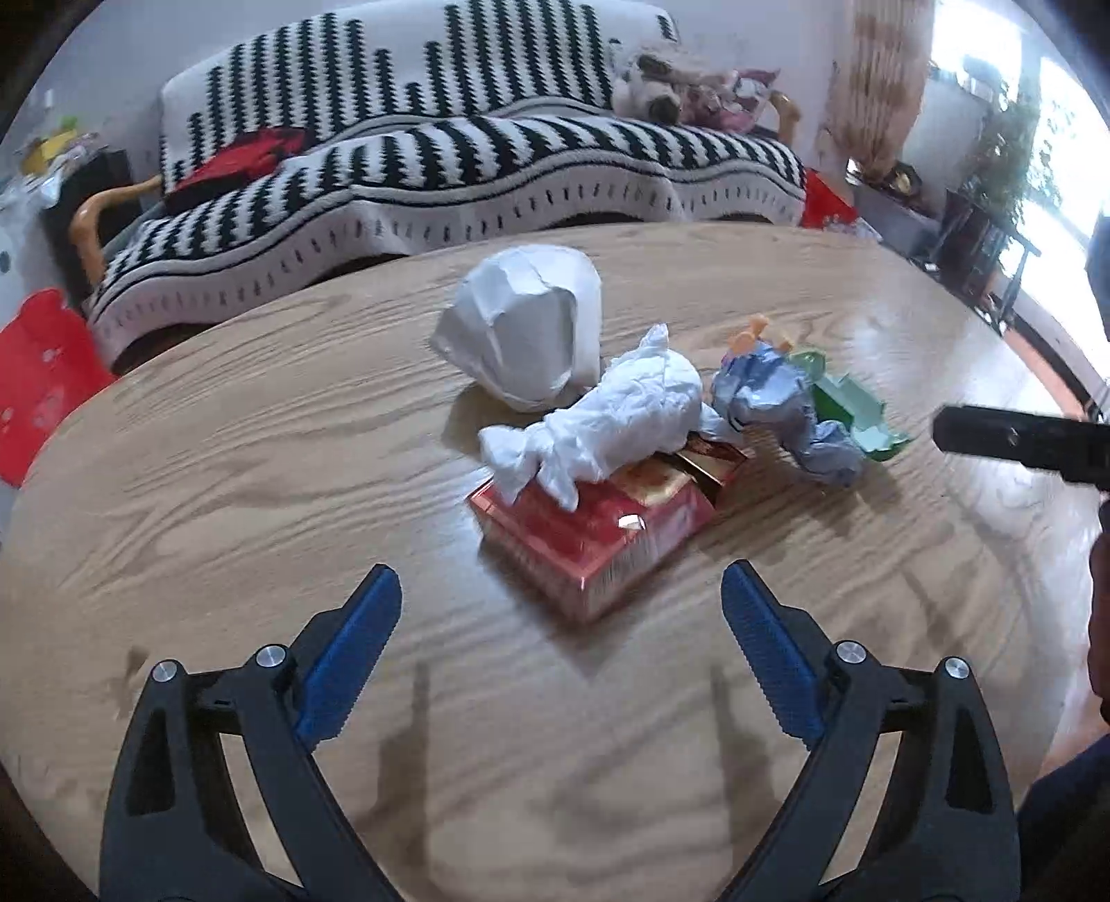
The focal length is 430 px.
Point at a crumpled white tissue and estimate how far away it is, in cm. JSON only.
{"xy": [610, 424], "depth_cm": 13.1}
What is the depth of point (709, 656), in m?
0.129
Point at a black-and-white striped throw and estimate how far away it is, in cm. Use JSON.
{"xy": [485, 159], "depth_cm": 58.1}
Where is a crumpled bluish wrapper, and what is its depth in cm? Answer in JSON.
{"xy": [776, 409], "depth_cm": 13.3}
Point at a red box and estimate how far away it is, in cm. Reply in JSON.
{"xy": [591, 535], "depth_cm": 12.8}
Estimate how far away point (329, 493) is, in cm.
16.9
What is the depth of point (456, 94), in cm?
79.7
